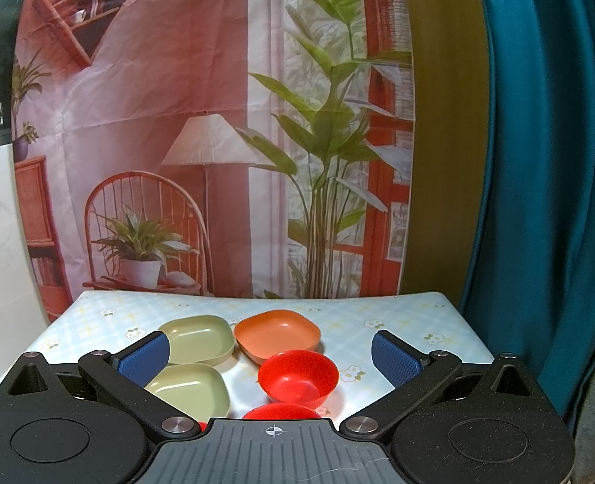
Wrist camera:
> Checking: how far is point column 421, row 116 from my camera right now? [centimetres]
Roughly 66.5 cm
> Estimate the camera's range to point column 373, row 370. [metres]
Roughly 0.496 m
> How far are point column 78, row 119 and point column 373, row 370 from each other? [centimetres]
Roughly 95.3 cm
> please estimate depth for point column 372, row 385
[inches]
Roughly 18.1 in
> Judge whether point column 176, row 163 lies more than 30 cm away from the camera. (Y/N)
Y
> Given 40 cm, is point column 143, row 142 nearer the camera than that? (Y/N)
N
